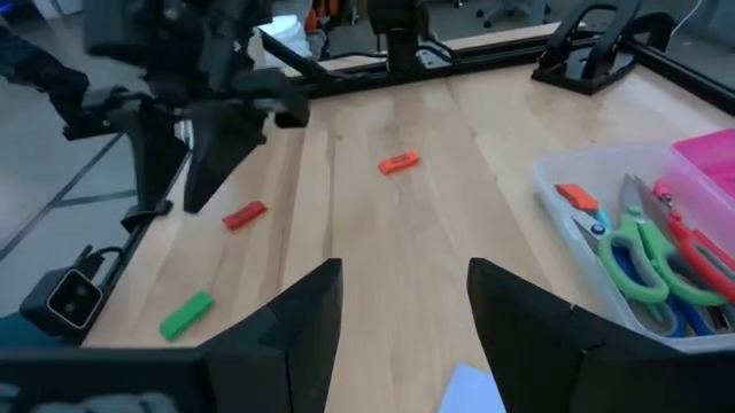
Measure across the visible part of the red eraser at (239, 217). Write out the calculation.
Physical size ≈ 4.9 cm
Endpoints: (225, 226), (263, 204)
Size in the image = √((263 − 225)² + (226 − 204)²) = 44 px
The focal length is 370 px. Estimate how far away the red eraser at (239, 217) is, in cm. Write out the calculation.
Depth = focal length × physical size / size in the image = 370 × 4.9 / 44 = 41.2 cm
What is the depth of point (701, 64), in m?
2.238
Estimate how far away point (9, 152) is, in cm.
284.0
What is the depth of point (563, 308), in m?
0.073
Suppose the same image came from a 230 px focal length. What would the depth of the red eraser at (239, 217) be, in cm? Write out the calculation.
Depth = focal length × physical size / size in the image = 230 × 4.9 / 44 = 25.6 cm
